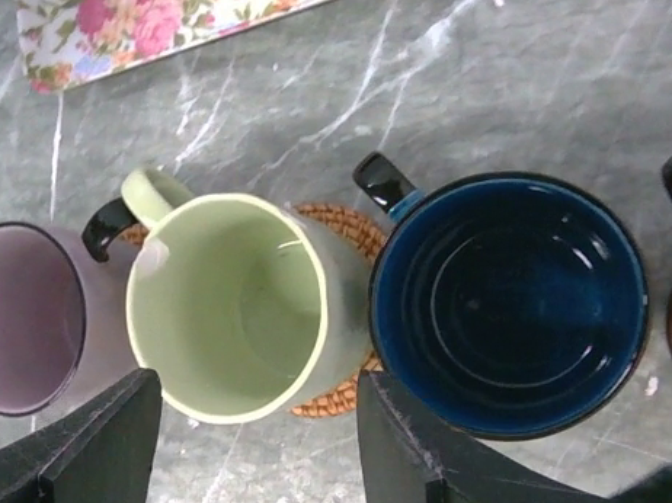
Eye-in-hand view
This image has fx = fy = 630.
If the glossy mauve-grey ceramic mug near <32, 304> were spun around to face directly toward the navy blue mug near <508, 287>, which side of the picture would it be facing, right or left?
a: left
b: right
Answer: b
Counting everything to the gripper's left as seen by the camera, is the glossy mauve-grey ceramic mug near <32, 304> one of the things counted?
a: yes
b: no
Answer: a
